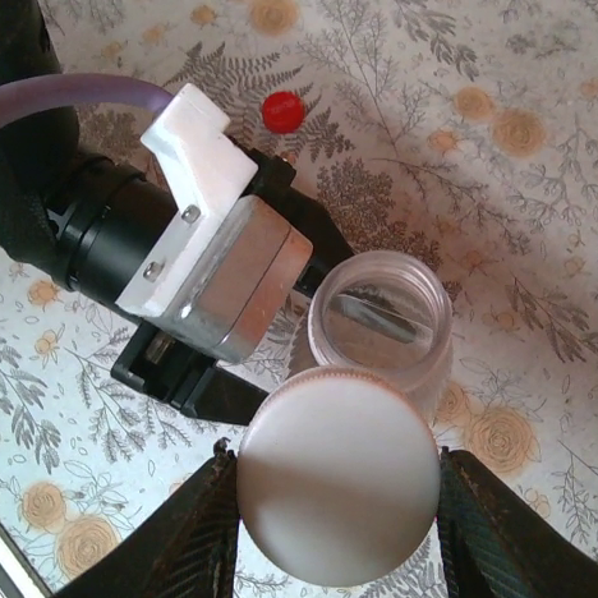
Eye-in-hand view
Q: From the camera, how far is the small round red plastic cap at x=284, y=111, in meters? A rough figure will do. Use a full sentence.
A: The small round red plastic cap at x=284, y=111 sits 0.36 meters from the camera.
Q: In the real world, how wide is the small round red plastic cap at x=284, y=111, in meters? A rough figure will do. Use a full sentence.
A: The small round red plastic cap at x=284, y=111 is roughly 0.03 meters across.
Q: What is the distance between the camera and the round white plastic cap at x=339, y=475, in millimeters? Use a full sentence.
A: The round white plastic cap at x=339, y=475 is at a depth of 93 millimeters.
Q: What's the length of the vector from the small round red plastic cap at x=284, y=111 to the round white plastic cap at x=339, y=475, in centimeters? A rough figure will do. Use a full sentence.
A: distance from the small round red plastic cap at x=284, y=111 to the round white plastic cap at x=339, y=475 is roughly 32 centimeters
